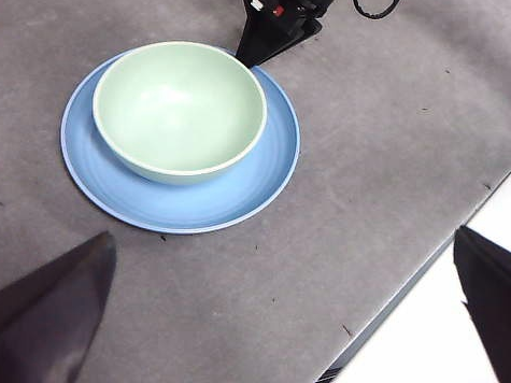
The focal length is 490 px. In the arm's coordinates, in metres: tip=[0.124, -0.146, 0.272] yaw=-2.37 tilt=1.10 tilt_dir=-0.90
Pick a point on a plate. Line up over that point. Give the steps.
Plate: pixel (267, 164)
Where the gripper would land: below the image
Error right in the image ≈ 0.027 m
Error up in the image ≈ 0.207 m
Image right, in the arm's axes = (cos(yaw), sin(yaw)) = (cos(-2.37), sin(-2.37)) = (-0.717, -0.697)
Image up, in the arm's axes = (-sin(yaw), cos(yaw)) = (0.697, -0.717)
Move = error right × image right + error up × image up = 0.027 × (-0.717, -0.697) + 0.207 × (0.697, -0.717) = (0.125, -0.167) m
New position = tip + move = (0.124, -0.146) + (0.125, -0.167) = (0.249, -0.313) m
Length of the move = √(0.125² + (-0.167)²) = 0.209 m
Lined up before moving (within 0.02 m)? 0.209 ≥ 0.02, so no
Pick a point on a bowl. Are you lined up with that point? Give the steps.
Bowl: pixel (180, 108)
Where the gripper would land: below the image
Error right in the image ≈ -0.058 m
Error up in the image ≈ 0.259 m
Image right, in the arm's axes = (cos(yaw), sin(yaw)) = (cos(-2.37), sin(-2.37)) = (-0.717, -0.697)
Image up, in the arm's axes = (-sin(yaw), cos(yaw)) = (0.697, -0.717)
Move = error right × image right + error up × image up = -0.058 × (-0.717, -0.697) + 0.259 × (0.697, -0.717) = (0.222, -0.145) m
New position = tip + move = (0.124, -0.146) + (0.222, -0.145) = (0.346, -0.291) m
Length of the move = √(0.222² + (-0.145)²) = 0.265 m
Lined up (within 0.02 m)? 0.265 ≥ 0.02, so no
